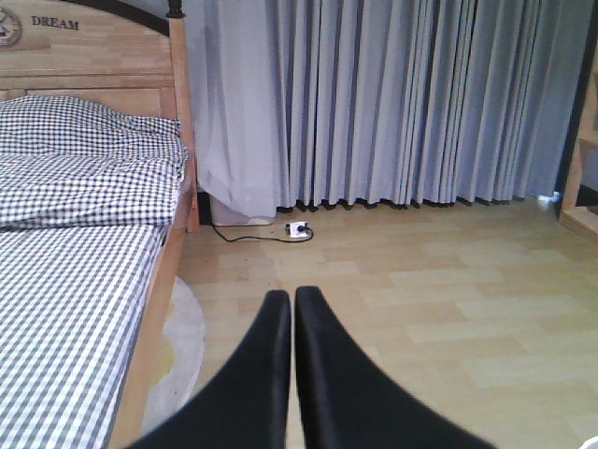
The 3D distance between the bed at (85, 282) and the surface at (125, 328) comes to 0.19 meters.
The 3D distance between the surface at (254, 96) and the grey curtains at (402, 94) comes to 0.76 meters.
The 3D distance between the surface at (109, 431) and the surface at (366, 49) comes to 1.98 meters.
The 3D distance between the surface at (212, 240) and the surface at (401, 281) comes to 0.97 meters.
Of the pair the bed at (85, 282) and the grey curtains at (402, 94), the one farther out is the grey curtains.
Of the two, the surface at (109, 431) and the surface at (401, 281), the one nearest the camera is the surface at (109, 431).
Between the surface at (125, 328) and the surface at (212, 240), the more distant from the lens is the surface at (212, 240).
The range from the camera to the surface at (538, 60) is 2.54 meters.
